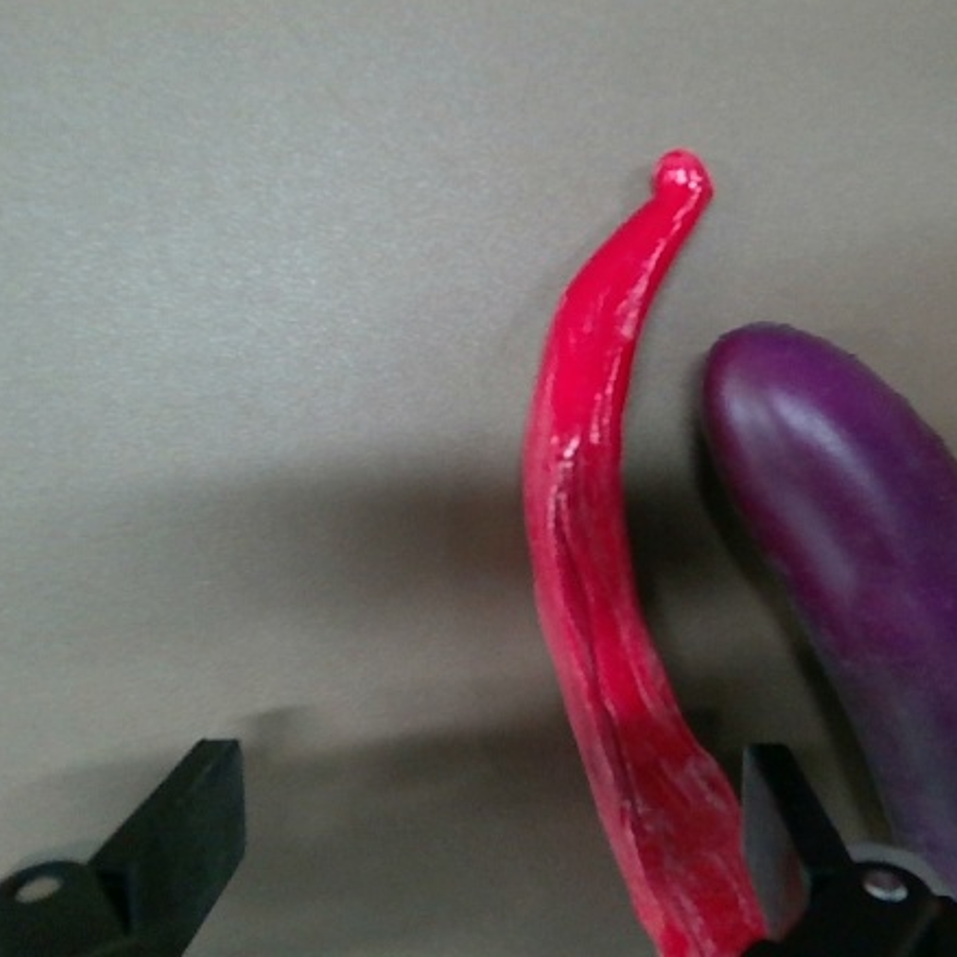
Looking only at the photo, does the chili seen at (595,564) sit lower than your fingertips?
No.
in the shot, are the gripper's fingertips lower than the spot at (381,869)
No.
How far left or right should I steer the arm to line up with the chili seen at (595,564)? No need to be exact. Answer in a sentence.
The TCP must translate sideways to align with the chili seen at (595,564), by 2 centimeters right.
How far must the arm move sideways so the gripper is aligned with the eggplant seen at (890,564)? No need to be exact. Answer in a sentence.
The horizontal offset in the image from the tool tip to the eggplant seen at (890,564) is 7 centimeters right.
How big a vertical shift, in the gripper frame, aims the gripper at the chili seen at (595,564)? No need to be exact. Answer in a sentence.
For the arm to point straight at the chili seen at (595,564), its up/down shift in the gripper's own frame is 4 centimeters up.
